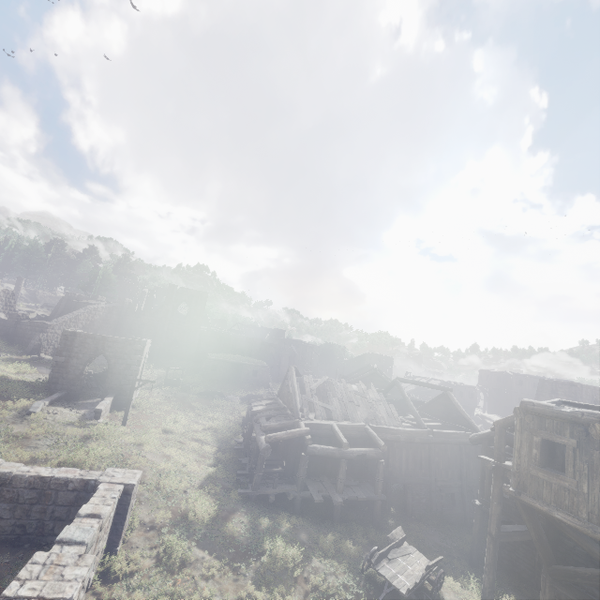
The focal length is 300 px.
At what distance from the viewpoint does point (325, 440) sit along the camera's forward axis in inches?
747

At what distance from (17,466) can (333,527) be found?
1366 cm

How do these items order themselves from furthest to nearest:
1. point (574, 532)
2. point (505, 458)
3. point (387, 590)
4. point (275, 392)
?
point (275, 392), point (505, 458), point (387, 590), point (574, 532)

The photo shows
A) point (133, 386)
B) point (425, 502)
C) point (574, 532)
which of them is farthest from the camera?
point (133, 386)

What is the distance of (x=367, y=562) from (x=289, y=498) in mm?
4515

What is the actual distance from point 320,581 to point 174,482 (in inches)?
307

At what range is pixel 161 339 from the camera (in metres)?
44.6

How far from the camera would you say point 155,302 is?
6269cm

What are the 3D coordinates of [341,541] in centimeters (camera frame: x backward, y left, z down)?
(-1366, -190, 1099)

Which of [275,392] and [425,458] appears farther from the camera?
[275,392]

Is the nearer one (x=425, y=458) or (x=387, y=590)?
(x=387, y=590)

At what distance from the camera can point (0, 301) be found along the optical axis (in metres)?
36.5

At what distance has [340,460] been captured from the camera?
16.9 metres

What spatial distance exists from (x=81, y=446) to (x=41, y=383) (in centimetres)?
1320

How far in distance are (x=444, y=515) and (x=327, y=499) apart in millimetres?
9295

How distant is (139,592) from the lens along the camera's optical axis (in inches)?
360

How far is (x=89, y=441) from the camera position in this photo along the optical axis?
16547 millimetres

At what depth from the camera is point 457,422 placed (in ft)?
79.6

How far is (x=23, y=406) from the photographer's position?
18.3m

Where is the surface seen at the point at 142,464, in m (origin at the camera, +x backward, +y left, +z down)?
(-15.38, 8.05, 8.43)

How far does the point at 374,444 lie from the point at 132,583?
14.3m

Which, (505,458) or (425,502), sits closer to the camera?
(505,458)

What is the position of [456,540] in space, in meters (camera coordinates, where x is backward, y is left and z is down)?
(-17.58, -9.15, 14.09)
